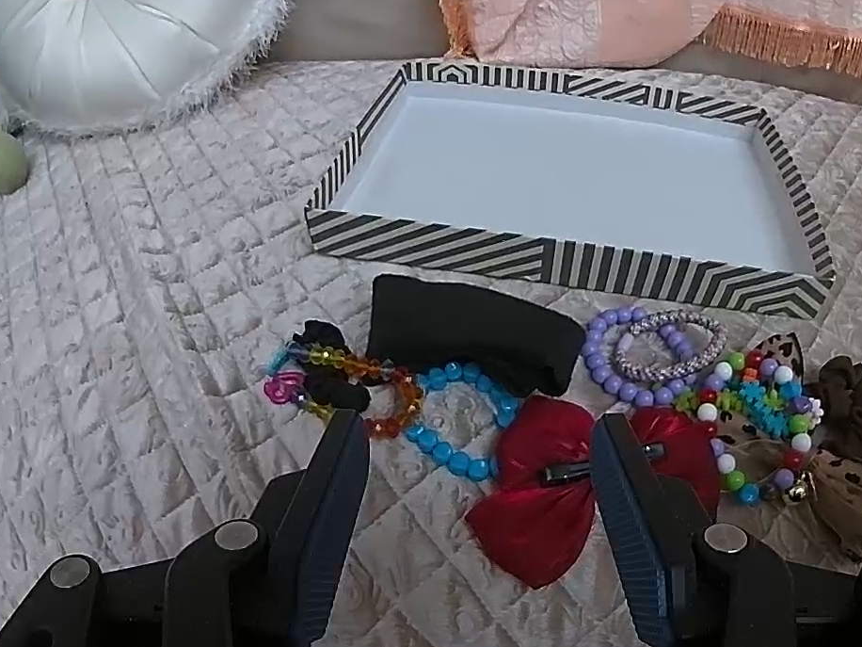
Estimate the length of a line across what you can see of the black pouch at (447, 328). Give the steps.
Actual size ≈ 10.4 cm
Opposite edges: (371, 311), (577, 359)
Apparent size = √((577 − 371)² + (359 − 311)²) = 212 px
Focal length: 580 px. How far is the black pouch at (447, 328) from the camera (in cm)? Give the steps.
Distance from the camera = focal length × actual size / apparent size = 580 × 10.4 / 212 = 28.5 cm
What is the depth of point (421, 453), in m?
0.26
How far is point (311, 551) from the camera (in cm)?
7.5
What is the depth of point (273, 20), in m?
0.50
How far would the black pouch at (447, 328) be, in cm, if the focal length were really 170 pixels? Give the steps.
Distance from the camera = focal length × actual size / apparent size = 170 × 10.4 / 212 = 8.3 cm
